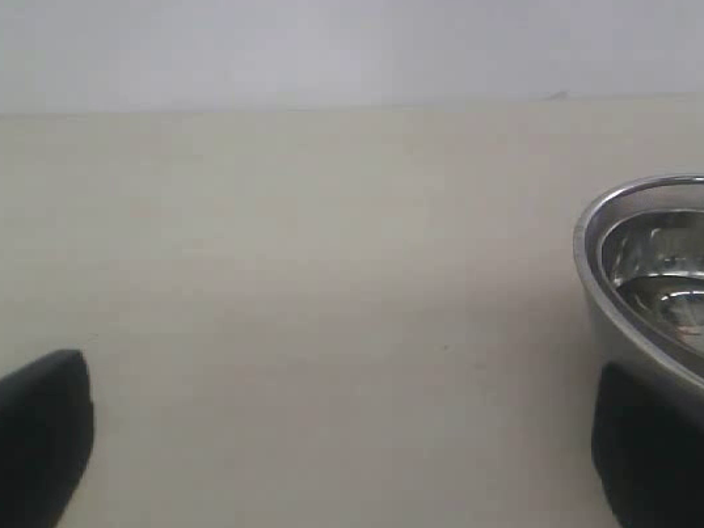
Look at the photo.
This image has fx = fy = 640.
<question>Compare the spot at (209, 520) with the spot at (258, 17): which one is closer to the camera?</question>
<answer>spot at (209, 520)</answer>
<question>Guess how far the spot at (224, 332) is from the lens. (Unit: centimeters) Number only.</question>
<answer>39</answer>
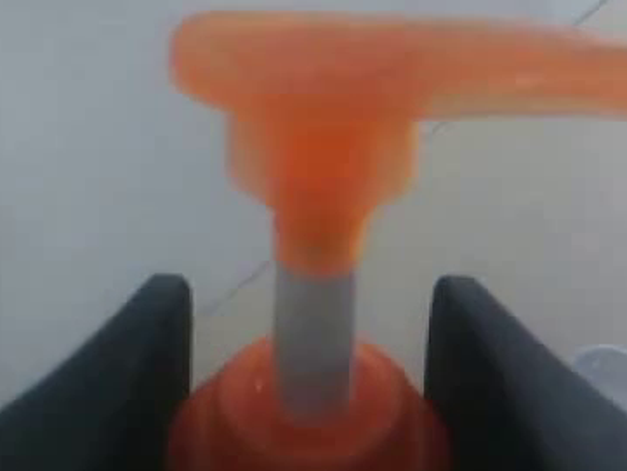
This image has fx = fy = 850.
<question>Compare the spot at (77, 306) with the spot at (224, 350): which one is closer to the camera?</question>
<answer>spot at (77, 306)</answer>
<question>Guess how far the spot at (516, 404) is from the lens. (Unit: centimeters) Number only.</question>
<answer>9</answer>
